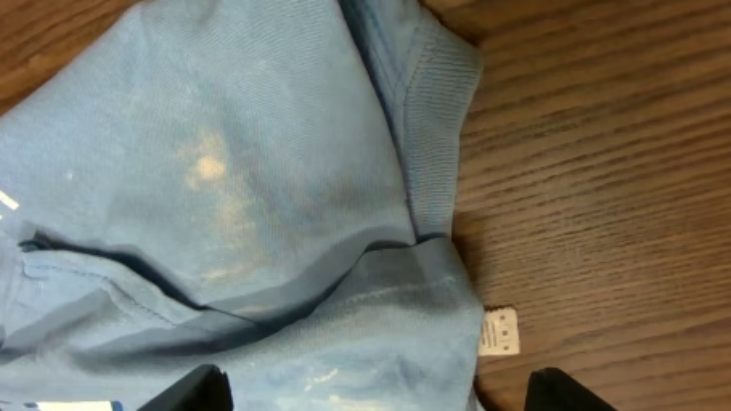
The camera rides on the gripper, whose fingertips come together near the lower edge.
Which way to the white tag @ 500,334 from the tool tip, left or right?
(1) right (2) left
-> (1)
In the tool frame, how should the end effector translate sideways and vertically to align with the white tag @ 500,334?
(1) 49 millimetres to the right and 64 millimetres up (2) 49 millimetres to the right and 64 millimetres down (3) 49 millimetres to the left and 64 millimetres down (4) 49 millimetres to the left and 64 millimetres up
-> (2)
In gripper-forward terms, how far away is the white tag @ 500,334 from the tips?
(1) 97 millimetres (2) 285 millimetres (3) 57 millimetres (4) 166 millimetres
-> (1)
